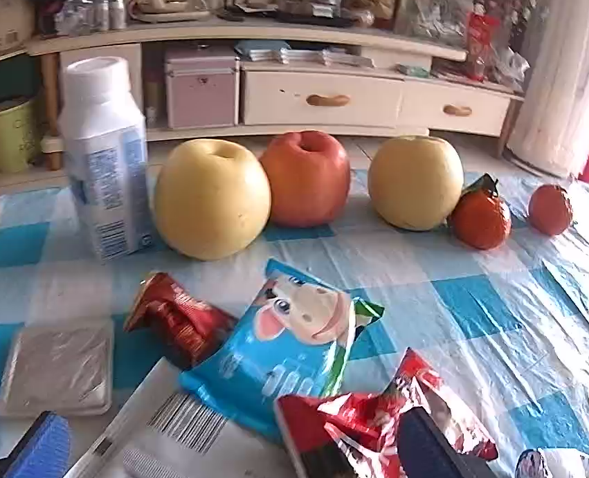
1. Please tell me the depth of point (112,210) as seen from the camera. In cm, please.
25.6 cm
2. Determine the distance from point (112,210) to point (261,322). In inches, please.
5.0 in
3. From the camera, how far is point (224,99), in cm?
124.3 cm
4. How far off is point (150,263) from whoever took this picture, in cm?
28.2 cm
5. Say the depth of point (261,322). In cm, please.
20.8 cm
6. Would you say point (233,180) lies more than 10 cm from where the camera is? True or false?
True
